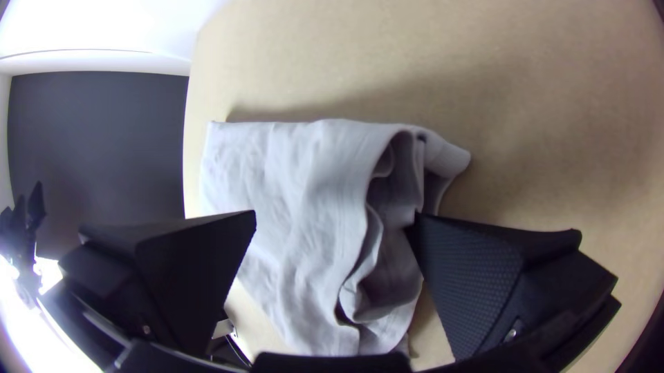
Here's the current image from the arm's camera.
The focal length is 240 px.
Input: How far is the shirt located at 297,179 away from the spot at pixel 261,297 in metres?
Output: 0.128
Input: How far is the spot at pixel 377,48 away from the spot at pixel 453,181 in metres?
Output: 0.099
Input: Which is closest to the camera between the spot at pixel 278,104 and the shirt located at 297,179?
Output: shirt located at 297,179
Input: What's the depth to the spot at pixel 307,54 in metres?
Output: 0.196
Input: Could you check which is nearer to the camera, the spot at pixel 377,48 or the spot at pixel 127,178?
Output: spot at pixel 377,48
